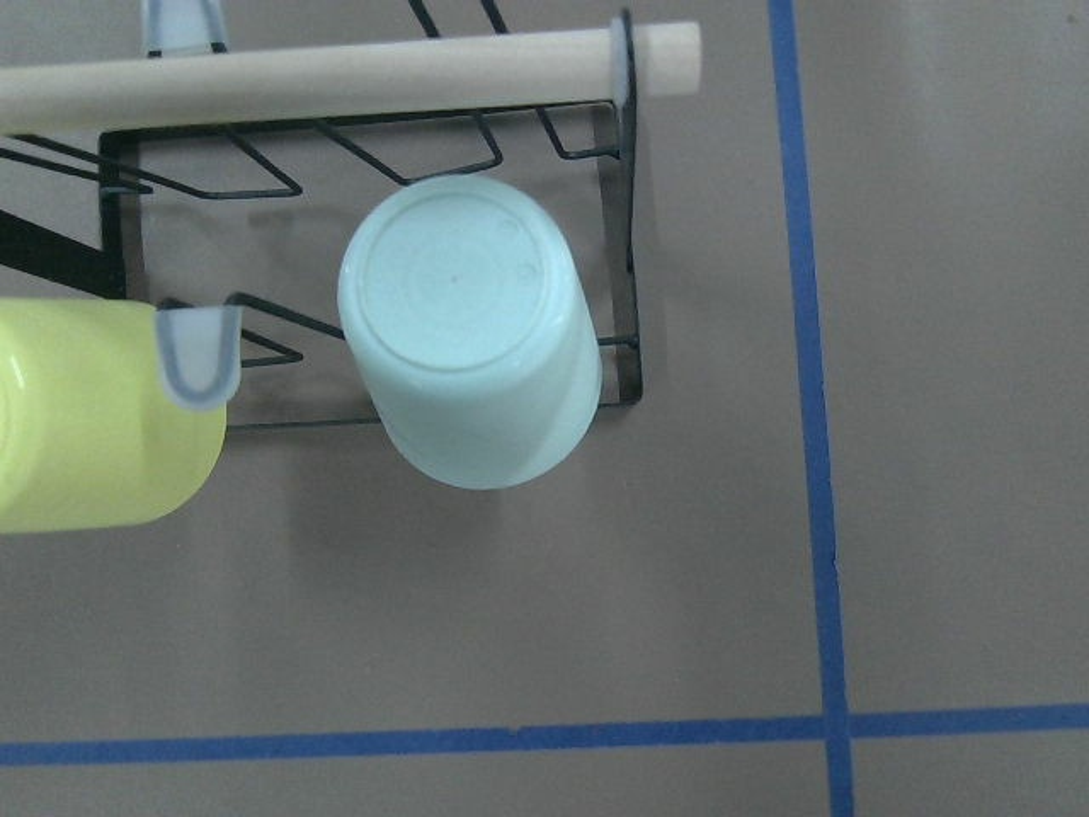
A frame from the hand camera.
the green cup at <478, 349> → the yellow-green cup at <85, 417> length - 107 millimetres
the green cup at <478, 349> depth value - 185 millimetres
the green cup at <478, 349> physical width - 58 millimetres
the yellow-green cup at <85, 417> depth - 205 millimetres
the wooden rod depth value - 172 millimetres
